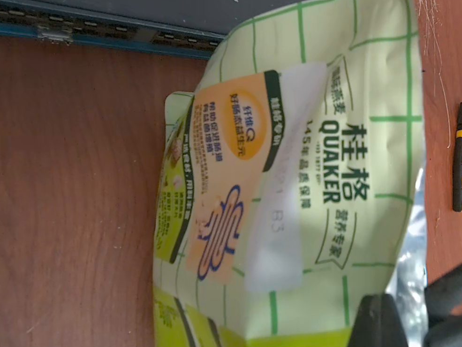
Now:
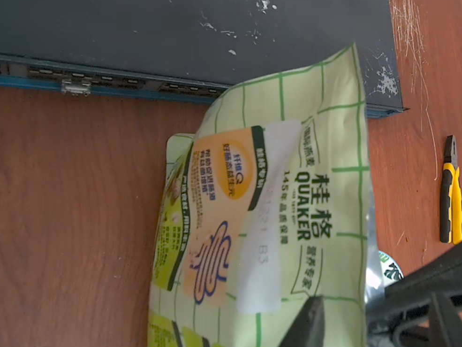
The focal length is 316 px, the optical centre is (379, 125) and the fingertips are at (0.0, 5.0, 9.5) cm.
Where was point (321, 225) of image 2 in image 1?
[355, 186]
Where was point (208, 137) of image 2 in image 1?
[212, 88]
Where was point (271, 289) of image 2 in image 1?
[289, 261]
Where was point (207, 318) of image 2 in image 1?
[211, 296]
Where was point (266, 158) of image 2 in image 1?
[282, 110]
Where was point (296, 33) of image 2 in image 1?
out of view
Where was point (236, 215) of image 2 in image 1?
[248, 178]
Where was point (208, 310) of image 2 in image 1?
[213, 287]
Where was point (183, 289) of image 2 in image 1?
[187, 262]
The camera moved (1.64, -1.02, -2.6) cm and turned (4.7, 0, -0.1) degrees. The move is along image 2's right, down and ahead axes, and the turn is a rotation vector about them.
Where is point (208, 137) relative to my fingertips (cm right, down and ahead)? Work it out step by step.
In image 1: (212, 88)
Lens distortion: small, but non-square pixels can throw off triangulation
Depth by eye ~ 17.3 cm
Right of the camera = (x - centre x) * depth / focal length = (208 - 379) * 17.3 / 316 = -9.4 cm
Down from the camera = (y - centre y) * depth / focal length = (137 - 125) * 17.3 / 316 = 0.7 cm
Offset = (right, down, depth) - fingertips = (-9.4, 0.7, 17.3) - (0.0, 5.0, 9.5) = (-9.4, -4.3, 7.8) cm
Is that point where the fingertips would close? no
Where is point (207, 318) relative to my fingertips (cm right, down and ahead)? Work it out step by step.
In image 1: (211, 296)
Lens distortion: small, but non-square pixels can throw off triangulation
Depth by eye ~ 14.4 cm
Right of the camera ~ -7.9 cm
Down from the camera ~ 8.2 cm
Offset = (right, down, depth) - fingertips = (-7.9, 8.2, 14.4) - (0.0, 5.0, 9.5) = (-7.9, 3.2, 4.9) cm
Is that point where the fingertips would close? no
